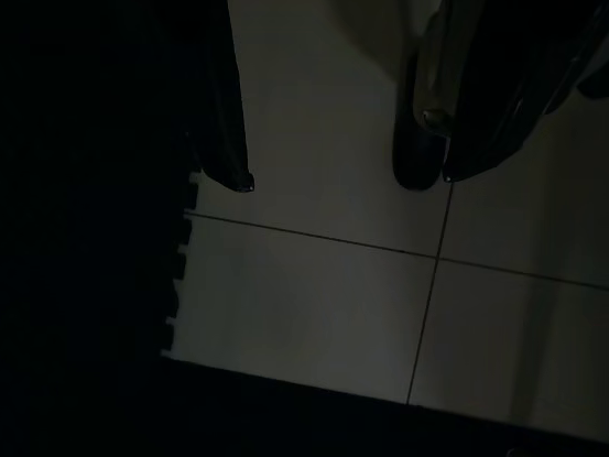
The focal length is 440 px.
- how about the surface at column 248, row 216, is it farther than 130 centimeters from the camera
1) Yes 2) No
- 2)
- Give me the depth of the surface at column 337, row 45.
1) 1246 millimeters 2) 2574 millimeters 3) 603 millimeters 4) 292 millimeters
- 3)
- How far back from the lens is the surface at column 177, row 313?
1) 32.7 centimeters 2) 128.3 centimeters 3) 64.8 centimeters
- 3)
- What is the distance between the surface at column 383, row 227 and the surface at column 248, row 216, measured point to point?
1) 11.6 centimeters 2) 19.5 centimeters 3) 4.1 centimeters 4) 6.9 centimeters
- 2)
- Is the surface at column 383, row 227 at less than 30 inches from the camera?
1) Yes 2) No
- 1)
